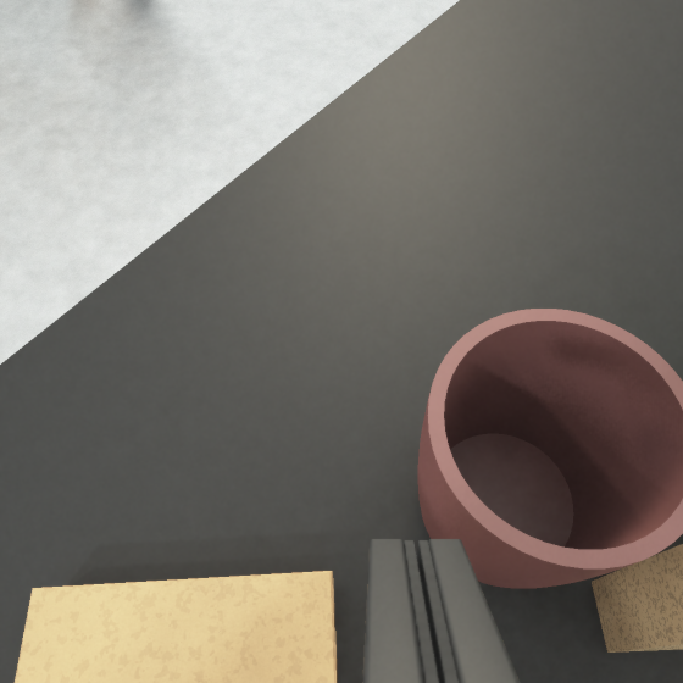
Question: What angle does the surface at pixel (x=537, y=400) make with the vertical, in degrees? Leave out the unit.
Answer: 5

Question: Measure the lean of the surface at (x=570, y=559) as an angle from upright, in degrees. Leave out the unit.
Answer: 89

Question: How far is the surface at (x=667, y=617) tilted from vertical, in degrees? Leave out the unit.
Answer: 0

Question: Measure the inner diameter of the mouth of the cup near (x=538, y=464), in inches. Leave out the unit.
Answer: 3

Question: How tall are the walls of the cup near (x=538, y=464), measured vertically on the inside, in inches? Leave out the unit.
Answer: 3

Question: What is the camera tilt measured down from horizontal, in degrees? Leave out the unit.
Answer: 60

